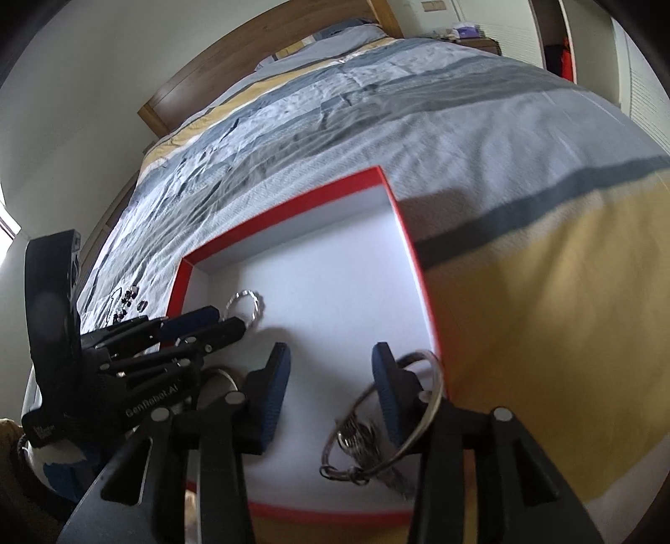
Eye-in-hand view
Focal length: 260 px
| pixel column 302, row 415 z distance from camera | 143 millimetres |
| range to pixel column 439, row 171 | 186 millimetres |
| pixel column 212, row 370 camera range | 184 millimetres |
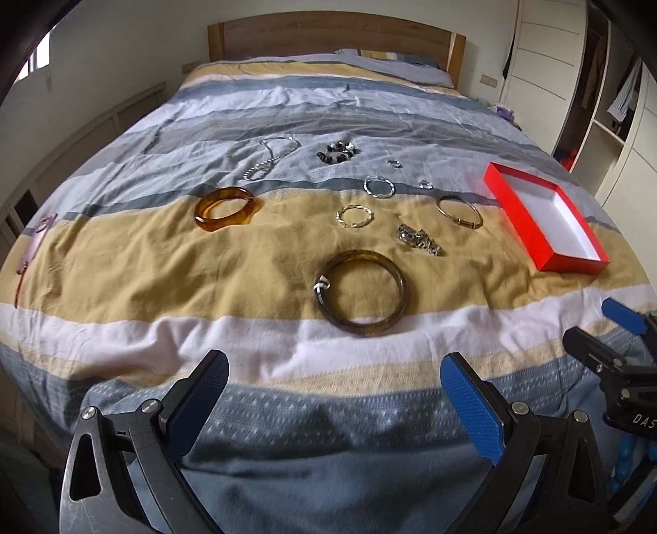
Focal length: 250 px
| pixel column 535, row 300 z distance from camera | 223 millimetres |
| range to pixel column 235, row 399 | 140 millimetres |
| pixel column 362, row 87 camera range | 826 millimetres |
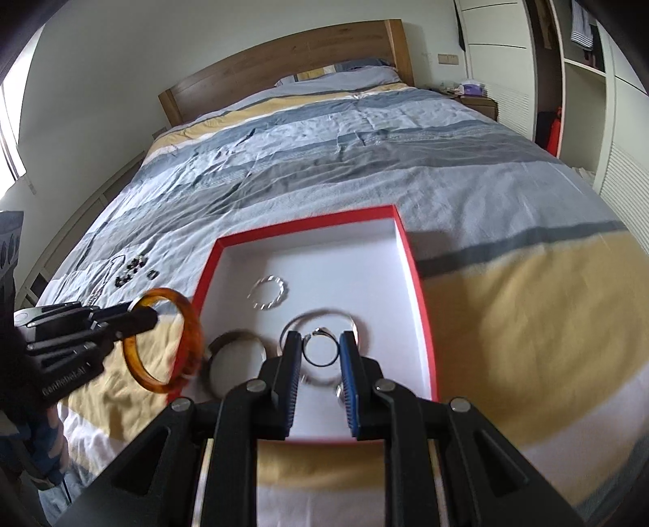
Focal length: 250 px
| pixel column 395, row 203 z distance from camera | 293 millimetres |
| range to pixel column 267, row 99 | 1152 millimetres |
| pixel column 282, row 160 camera range | 511 millimetres |
